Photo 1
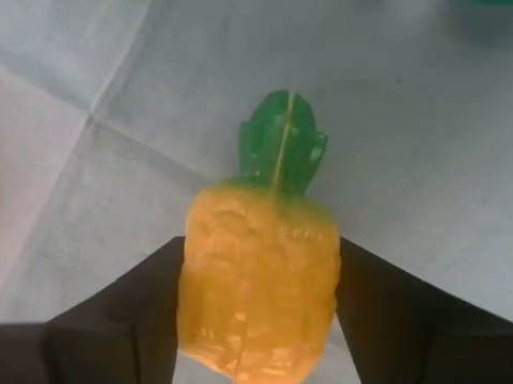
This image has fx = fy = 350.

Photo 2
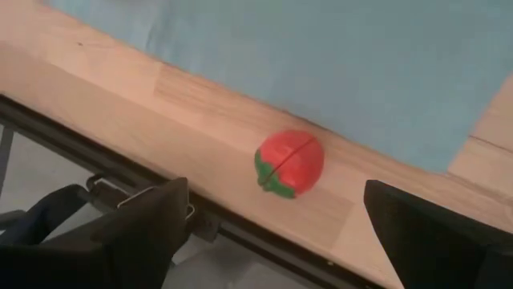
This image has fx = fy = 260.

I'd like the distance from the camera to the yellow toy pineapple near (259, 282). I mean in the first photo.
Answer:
I'd estimate 82 millimetres.
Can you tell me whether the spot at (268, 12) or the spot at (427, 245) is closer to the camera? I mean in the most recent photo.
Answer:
The spot at (427, 245) is the nearer one.
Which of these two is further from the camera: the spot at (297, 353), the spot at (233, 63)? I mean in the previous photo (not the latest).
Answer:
The farther one is the spot at (233, 63).
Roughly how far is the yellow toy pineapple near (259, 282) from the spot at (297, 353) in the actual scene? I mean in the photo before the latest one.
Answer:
19 millimetres or so.
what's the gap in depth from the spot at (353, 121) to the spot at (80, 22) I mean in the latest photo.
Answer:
About 49 millimetres.
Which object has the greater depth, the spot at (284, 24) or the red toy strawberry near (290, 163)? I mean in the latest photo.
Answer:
The spot at (284, 24).
